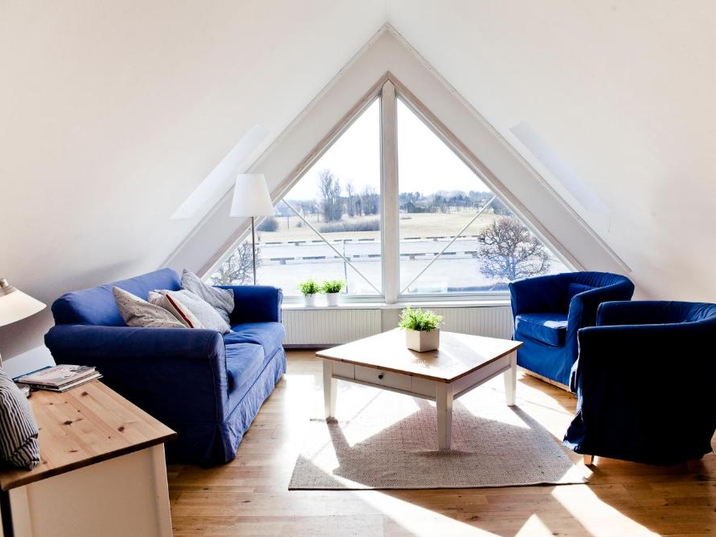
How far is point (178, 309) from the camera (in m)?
3.506
